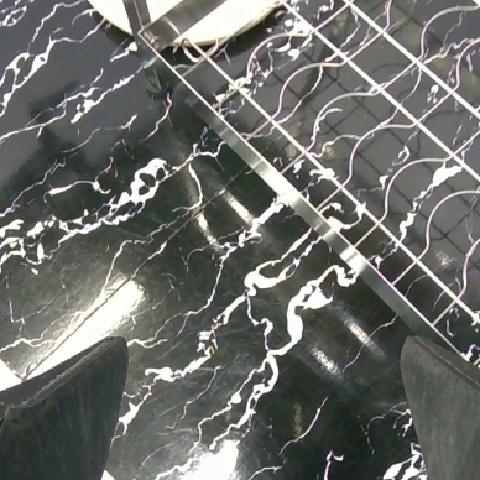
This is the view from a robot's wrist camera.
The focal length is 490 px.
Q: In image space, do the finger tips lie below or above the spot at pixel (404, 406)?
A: Above.
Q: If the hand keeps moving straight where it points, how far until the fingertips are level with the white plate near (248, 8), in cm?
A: 39.9 cm.
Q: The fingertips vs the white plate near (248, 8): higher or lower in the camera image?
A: Lower.
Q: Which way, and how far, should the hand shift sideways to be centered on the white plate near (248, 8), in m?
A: Left: 0.015 m.
